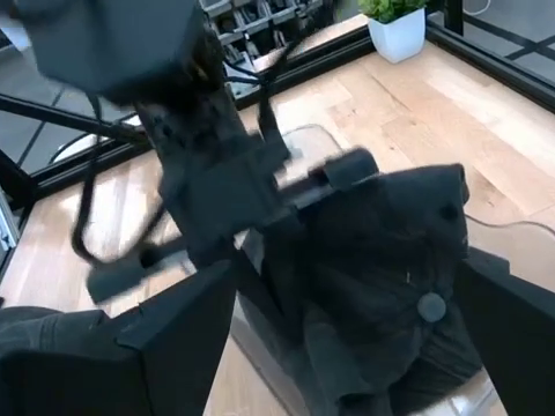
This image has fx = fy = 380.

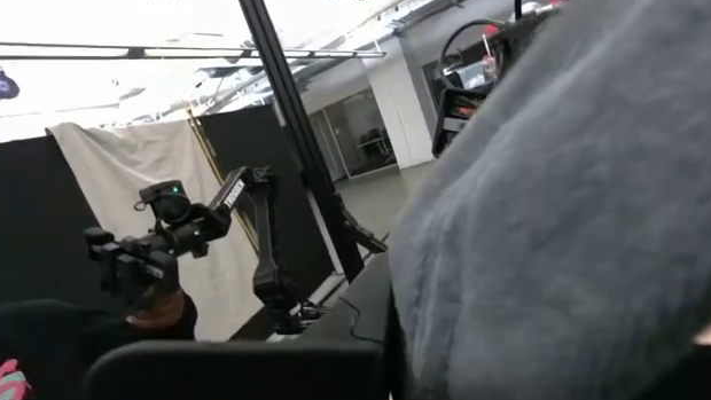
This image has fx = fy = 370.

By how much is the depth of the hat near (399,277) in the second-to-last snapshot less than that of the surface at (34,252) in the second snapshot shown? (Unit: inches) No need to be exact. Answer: 55
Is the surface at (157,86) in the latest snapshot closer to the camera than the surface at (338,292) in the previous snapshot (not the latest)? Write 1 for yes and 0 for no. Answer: 0
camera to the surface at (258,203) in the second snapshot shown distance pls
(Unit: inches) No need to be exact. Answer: 36
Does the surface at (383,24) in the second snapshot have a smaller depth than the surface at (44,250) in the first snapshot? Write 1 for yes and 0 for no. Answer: 0
